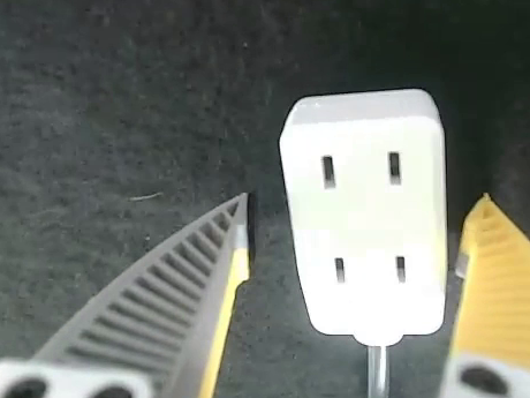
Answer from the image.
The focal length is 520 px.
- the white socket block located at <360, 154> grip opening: 3 cm
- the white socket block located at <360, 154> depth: 10 cm
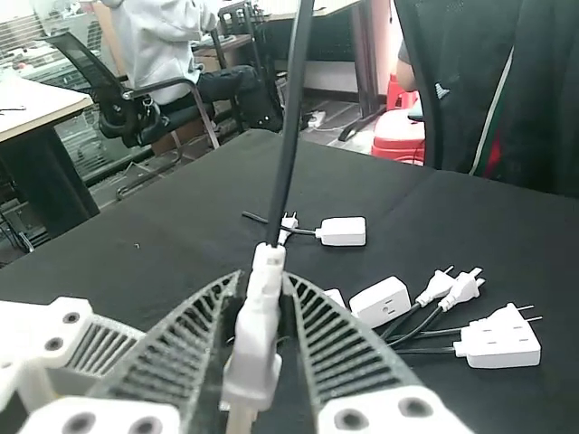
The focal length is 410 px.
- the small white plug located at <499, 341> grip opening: 5 cm
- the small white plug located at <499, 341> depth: 30 cm
